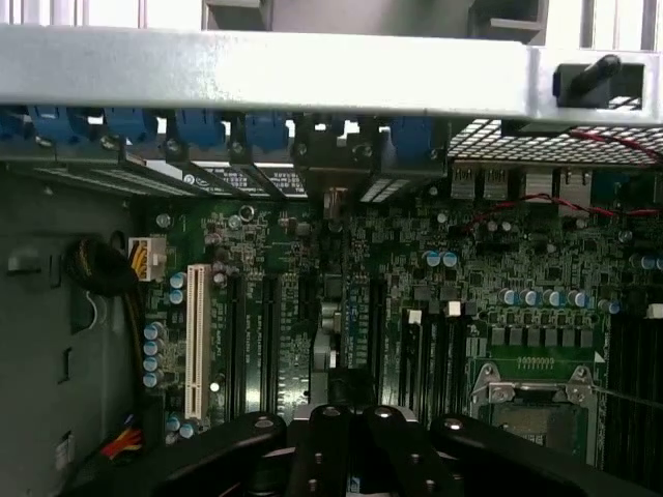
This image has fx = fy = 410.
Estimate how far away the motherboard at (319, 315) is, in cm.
24.1
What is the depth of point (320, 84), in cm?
8.6
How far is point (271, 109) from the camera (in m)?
0.087
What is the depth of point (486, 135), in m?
0.157
